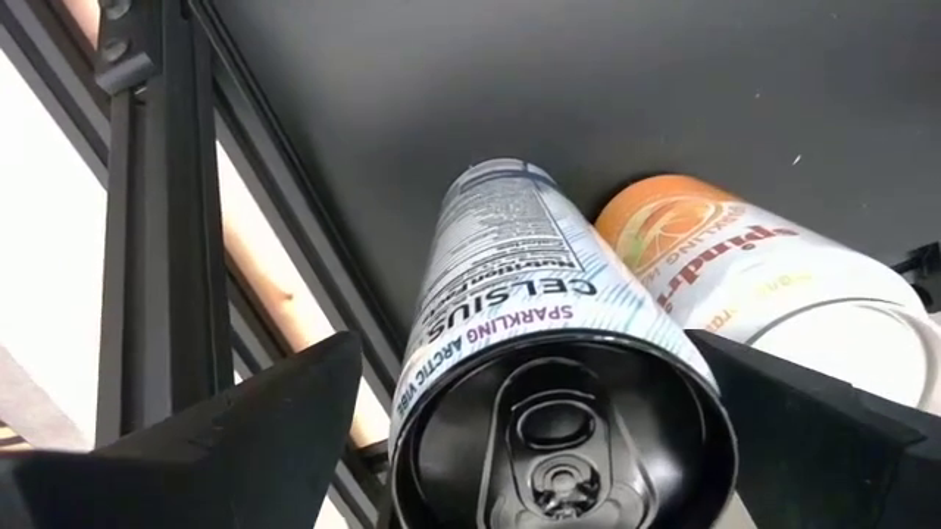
Operator: you need to point at the orange-and-white soda can - up or down in your camera picture? Answer in JSON.
Robot: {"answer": "up"}
Operator: Relative to the TCP, is the orange-and-white soda can off to the right? Answer in JSON.
Robot: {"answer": true}
Operator: Along the approach direction, how far must the gripper still advance to reach the orange-and-white soda can? [inches] Answer in JSON.
Robot: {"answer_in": 0.7}
